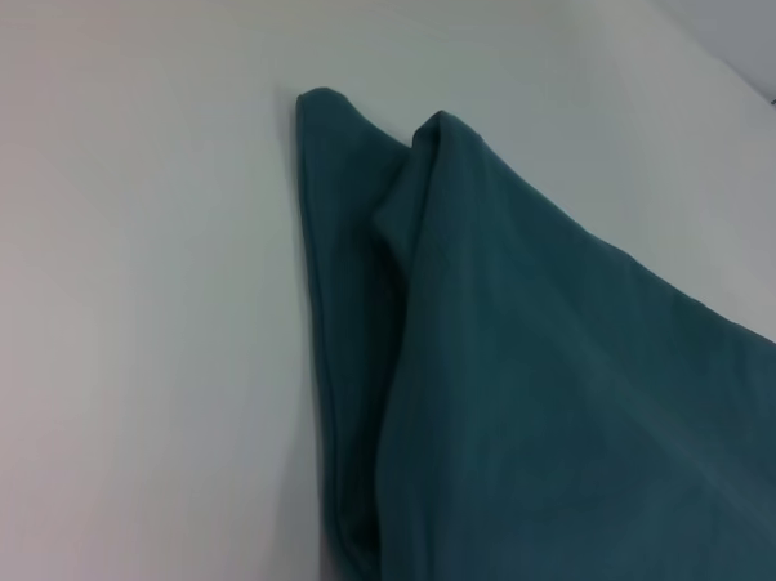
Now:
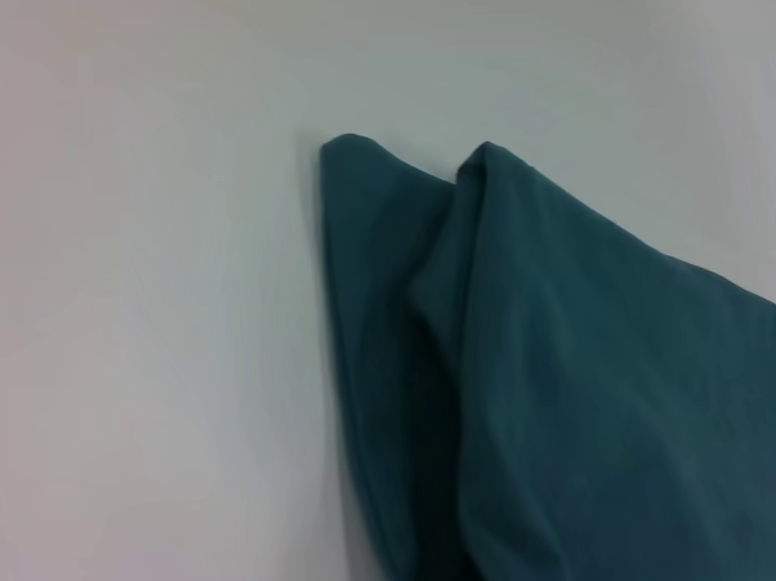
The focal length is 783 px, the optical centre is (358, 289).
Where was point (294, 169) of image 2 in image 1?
[274, 110]
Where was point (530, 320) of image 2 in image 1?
[469, 264]
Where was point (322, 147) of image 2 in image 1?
[299, 97]
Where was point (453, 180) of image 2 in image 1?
[409, 143]
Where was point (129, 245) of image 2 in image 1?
[135, 144]
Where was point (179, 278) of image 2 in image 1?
[177, 179]
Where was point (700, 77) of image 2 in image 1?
[617, 101]
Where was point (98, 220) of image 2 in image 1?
[109, 120]
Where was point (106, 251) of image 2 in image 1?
[115, 146]
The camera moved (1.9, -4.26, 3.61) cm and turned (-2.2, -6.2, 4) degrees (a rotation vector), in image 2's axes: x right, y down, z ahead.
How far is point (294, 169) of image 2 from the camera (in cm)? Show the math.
Match in image 1: (274, 110)
Lens distortion: small
Corrected for the turn = (274, 110) rotated by (2.2, 6.2, -4) degrees = (345, 83)
Parallax in y = 83 - 169 = -86 px
Pixels from centre = 83 - 289 = -206 px
Depth = (focal length * move down - pixels from centre * move ahead) / parallax = (783 * (-4.26) - (-206) * 3.61) / (-86) = (-3335.58 - (-743.66)) / (-86) = -2591.92 / (-86) = 30.1 cm
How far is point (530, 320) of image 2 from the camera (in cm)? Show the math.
Match in image 1: (469, 264)
Lens distortion: small
Corrected for the turn = (469, 264) rotated by (2.2, 6.2, -4) degrees = (554, 222)
Parallax in y = 222 - 320 = -98 px
Pixels from centre = 222 - 289 = -67 px
Depth = (focal length * move down - pixels from centre * move ahead) / parallax = (783 * (-4.26) - (-67) * 3.61) / (-98) = (-3335.58 - (-241.87)) / (-98) = -3093.71 / (-98) = 31.6 cm
